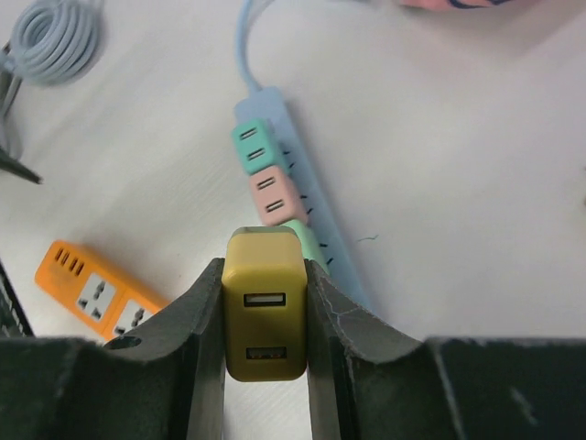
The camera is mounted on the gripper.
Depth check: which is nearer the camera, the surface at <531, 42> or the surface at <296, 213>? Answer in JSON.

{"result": "surface at <296, 213>"}

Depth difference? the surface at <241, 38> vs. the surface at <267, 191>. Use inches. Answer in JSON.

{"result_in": 5.1}

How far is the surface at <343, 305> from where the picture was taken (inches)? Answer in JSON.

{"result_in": 3.8}

